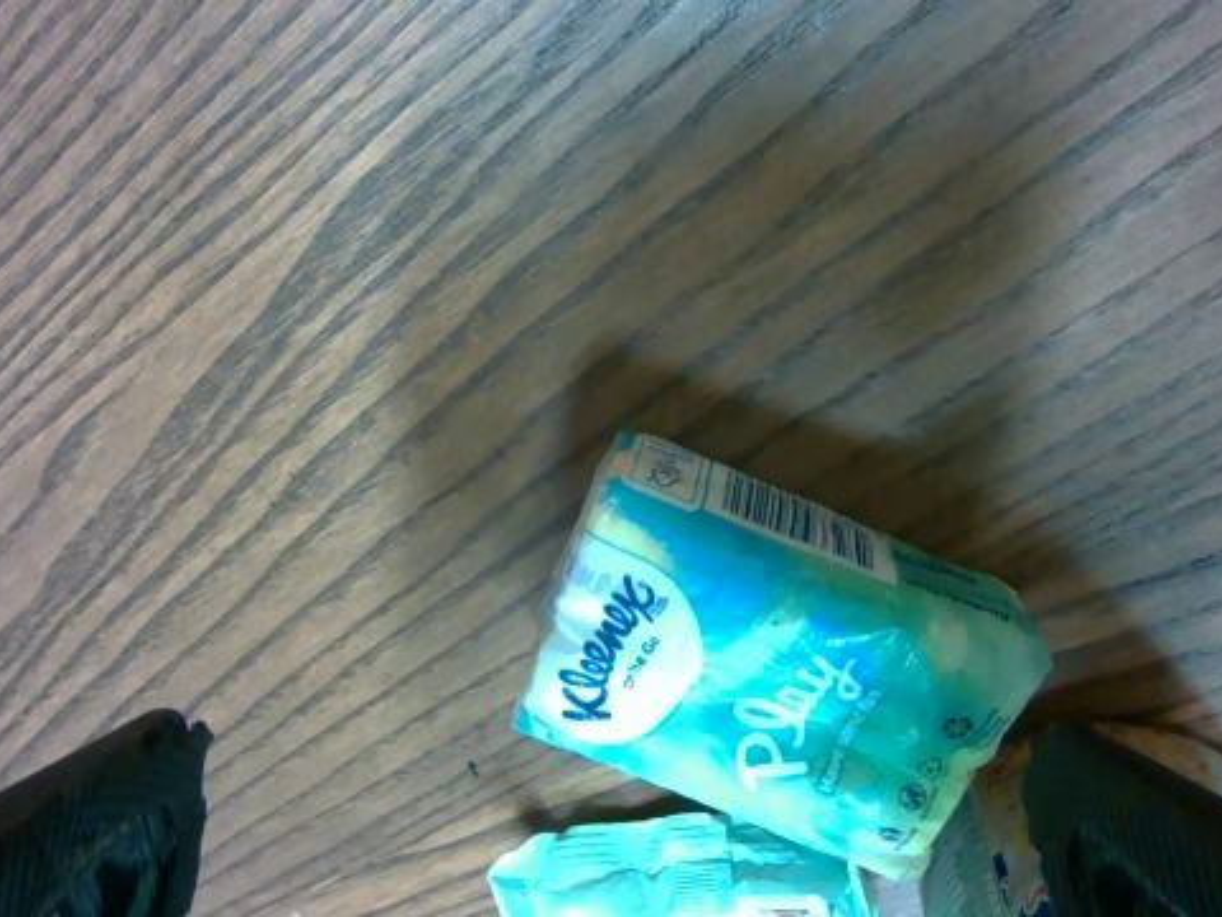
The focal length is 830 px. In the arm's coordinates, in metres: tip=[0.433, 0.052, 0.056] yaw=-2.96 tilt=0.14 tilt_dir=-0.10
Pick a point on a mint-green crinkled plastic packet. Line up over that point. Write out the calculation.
Mint-green crinkled plastic packet: pixel (785, 666)
Going straight down, the gripper lands at: (664, 598)
Offset right in the image ~ 0.018 m
Offset up in the image ~ -0.010 m
Image right, in the arm's axes = (cos(yaw), sin(yaw)) = (cos(-2.96), sin(-2.96)) = (-0.984, -0.181)
Image up, in the arm's axes = (-sin(yaw), cos(yaw)) = (0.181, -0.984)
Move = offset right * image right + offset up * image up = 0.018 * (-0.984, -0.181) + (-0.010) * (0.181, -0.984) = (-0.020, 0.007) m
Goal = tip + move = (0.433, 0.052) + (-0.020, 0.007) = (0.413, 0.059) m
Distance to move = sqrt((-0.020)**2 + 0.007**2) = 0.021 m
Lined up before moving (within 0.02 m)? 0.021 >= 0.02, so no
